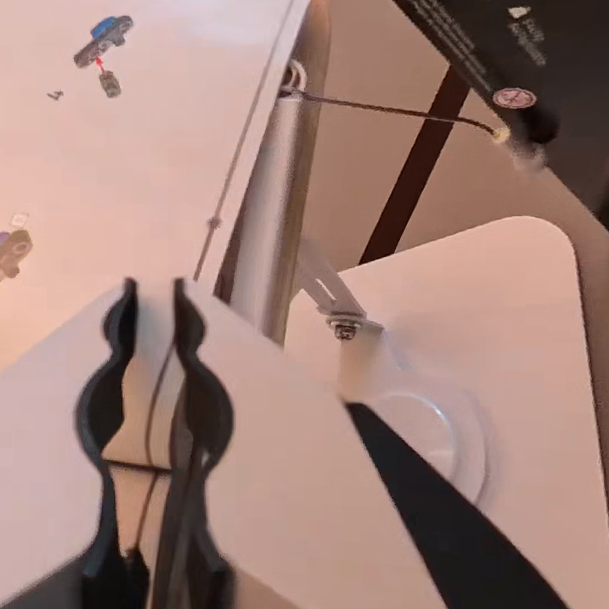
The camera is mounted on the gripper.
Looking through the camera, pixel x=9, y=189 is about 16.1 cm away.
The estimated depth of pixel x=527, y=159 from the camera is 22.0 cm.
The distance from the camera to pixel x=97, y=338 is 10.3 cm.
The image puts pixel x=147, y=144 at a depth of 16.9 cm.
Pixel x=97, y=338 lies at a distance from pixel x=147, y=144 of about 8.5 cm.
The camera sees pixel x=102, y=224 at a depth of 15.7 cm.
